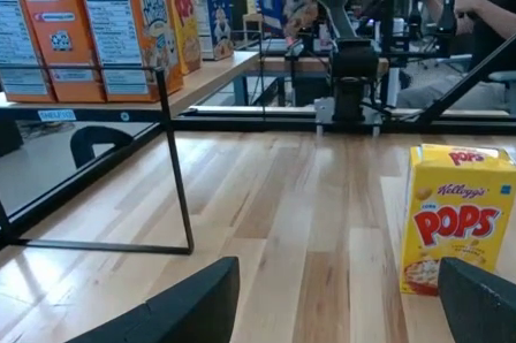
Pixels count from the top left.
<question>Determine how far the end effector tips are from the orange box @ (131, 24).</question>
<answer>The fingertips are 29.1 centimeters from the orange box @ (131, 24).</answer>
